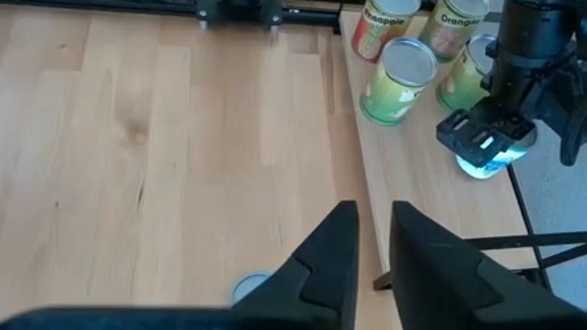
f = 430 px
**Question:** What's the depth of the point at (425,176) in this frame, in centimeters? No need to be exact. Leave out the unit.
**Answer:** 54

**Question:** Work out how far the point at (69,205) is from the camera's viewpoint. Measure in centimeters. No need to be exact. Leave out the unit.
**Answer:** 51

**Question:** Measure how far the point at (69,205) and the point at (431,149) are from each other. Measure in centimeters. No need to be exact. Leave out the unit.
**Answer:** 45

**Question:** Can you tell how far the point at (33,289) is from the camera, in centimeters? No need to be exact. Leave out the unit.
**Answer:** 47

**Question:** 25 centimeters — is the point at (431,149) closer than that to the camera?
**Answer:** No

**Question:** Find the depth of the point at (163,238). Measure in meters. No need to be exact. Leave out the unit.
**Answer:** 0.51

